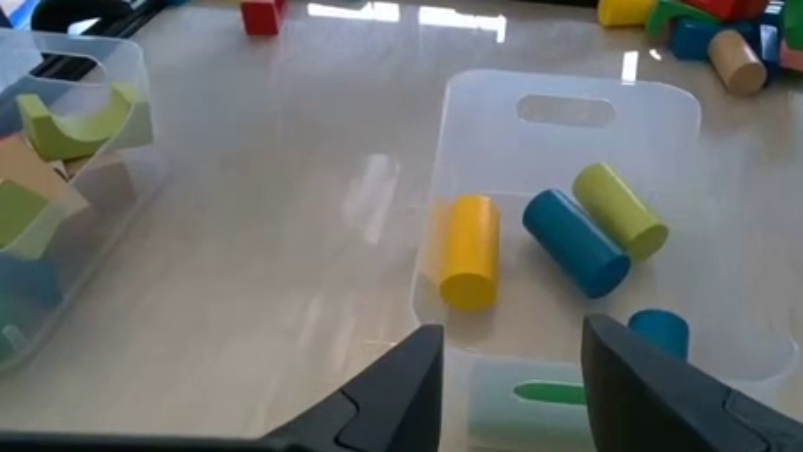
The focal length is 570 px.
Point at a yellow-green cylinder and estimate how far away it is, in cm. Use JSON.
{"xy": [622, 210], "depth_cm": 31.5}
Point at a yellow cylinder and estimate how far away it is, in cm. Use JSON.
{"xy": [470, 249], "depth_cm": 29.1}
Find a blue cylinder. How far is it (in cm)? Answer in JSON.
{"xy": [577, 244], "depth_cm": 29.8}
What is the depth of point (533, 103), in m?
0.327
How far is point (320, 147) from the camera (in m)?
0.402
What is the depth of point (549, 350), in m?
0.288
